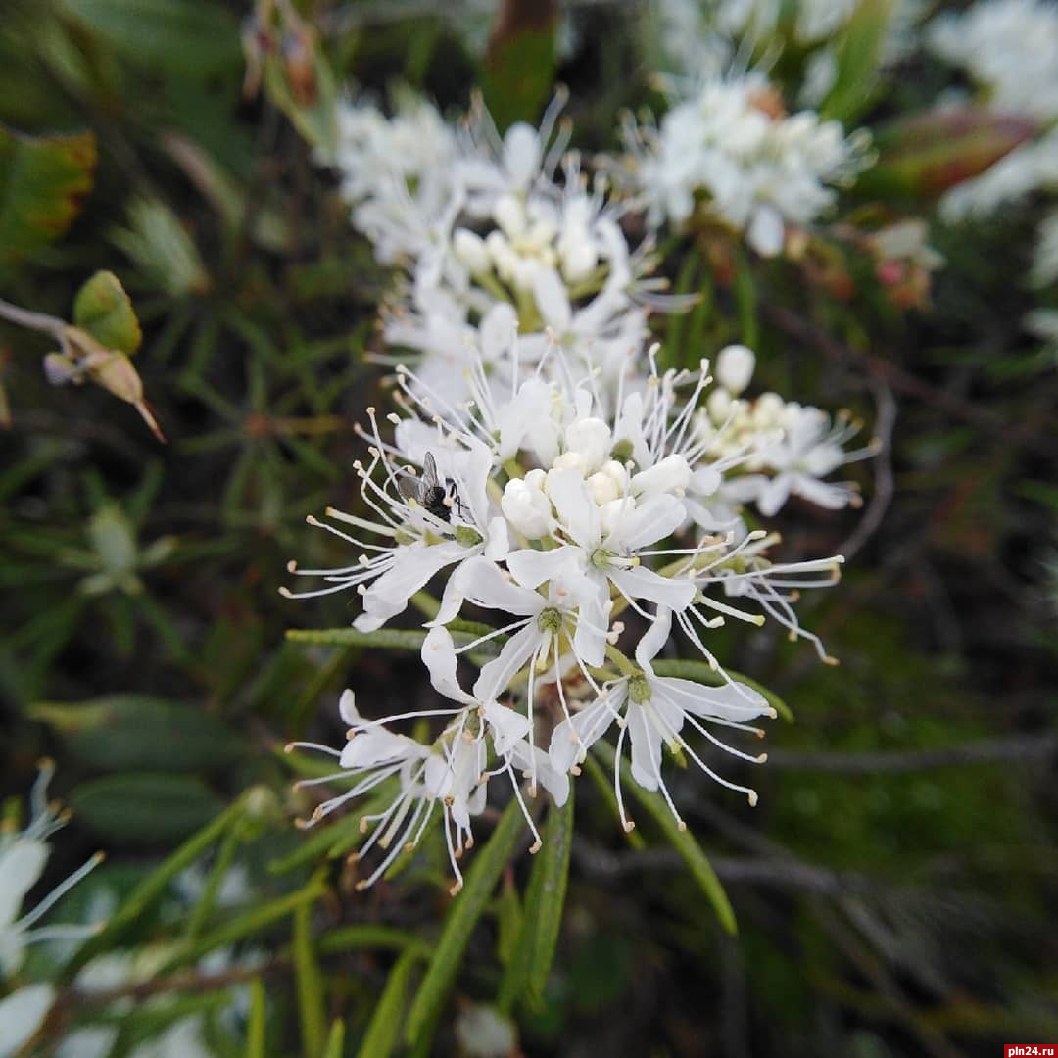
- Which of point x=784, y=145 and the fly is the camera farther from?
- Point x=784, y=145
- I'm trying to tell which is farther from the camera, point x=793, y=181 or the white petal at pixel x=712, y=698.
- Point x=793, y=181
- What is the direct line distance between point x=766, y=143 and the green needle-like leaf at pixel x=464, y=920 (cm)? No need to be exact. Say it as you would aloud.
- Seven centimetres
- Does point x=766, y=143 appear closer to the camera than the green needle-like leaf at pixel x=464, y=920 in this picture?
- No
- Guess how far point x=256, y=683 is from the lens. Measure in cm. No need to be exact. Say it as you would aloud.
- Twelve centimetres
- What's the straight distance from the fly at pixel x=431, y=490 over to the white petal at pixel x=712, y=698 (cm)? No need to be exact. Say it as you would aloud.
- Two centimetres
